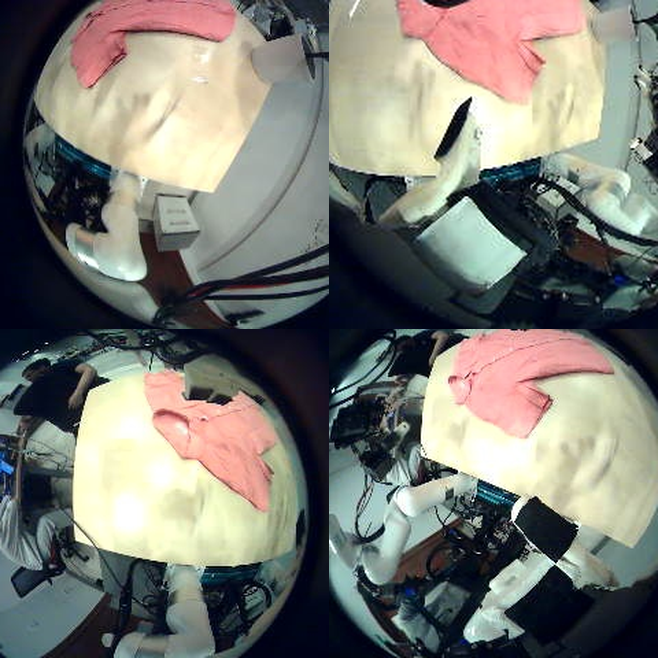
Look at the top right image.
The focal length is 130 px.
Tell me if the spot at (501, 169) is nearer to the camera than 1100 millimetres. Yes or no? yes
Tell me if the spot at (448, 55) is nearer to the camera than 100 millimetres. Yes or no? no
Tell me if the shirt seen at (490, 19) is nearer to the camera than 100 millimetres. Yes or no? no
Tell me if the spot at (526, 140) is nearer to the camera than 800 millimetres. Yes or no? yes
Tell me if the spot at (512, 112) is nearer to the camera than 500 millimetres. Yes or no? yes
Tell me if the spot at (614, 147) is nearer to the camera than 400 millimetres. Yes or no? no
